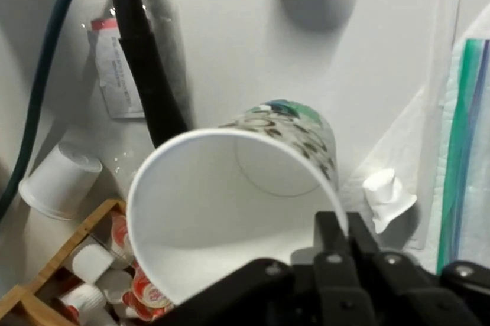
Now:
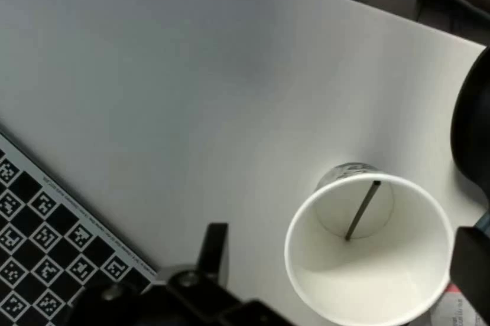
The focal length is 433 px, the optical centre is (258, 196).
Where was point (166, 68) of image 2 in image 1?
out of view
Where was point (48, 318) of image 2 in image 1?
out of view
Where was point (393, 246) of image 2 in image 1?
out of view
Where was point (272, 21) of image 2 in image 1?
out of view
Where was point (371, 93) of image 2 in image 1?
out of view
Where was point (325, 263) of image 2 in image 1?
out of view
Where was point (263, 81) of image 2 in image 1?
out of view
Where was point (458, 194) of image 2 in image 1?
out of view
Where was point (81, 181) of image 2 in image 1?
out of view
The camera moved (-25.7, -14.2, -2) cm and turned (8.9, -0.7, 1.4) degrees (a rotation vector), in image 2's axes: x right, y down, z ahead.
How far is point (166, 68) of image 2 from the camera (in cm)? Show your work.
In image 1: out of view, so can't triangulate
Depth ≈ 33.2 cm
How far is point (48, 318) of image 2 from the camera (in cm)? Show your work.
In image 1: out of view, so can't triangulate
Depth ≈ 36.6 cm
